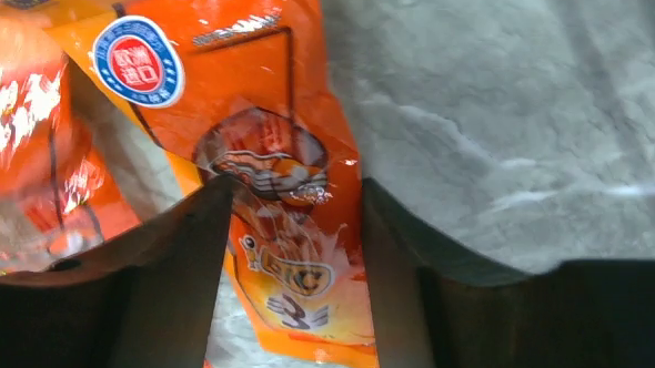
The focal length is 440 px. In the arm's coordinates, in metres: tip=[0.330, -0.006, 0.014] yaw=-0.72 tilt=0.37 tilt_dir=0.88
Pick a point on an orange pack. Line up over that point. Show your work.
Orange pack: at (202, 42)
Going straight down, the gripper lands at: (292, 185)
Gap right in the picture: about -0.018 m
Gap up in the picture: about 0.059 m
Picture right, in the arm's axes = (cos(yaw), sin(yaw)) = (cos(-0.72), sin(-0.72)) = (0.752, -0.659)
Picture up, in the arm's axes = (-sin(yaw), cos(yaw)) = (0.659, 0.752)
Move = gap right * picture right + gap up * picture up = -0.018 * (0.752, -0.659) + 0.059 * (0.659, 0.752) = (0.025, 0.056) m
Goal = tip + move = (0.330, -0.006) + (0.025, 0.056) = (0.355, 0.050) m
Distance to move = sqrt(0.025^2 + 0.056^2) = 0.061 m
Already lined up (within 0.02 m)? 0.061 >= 0.02, so no
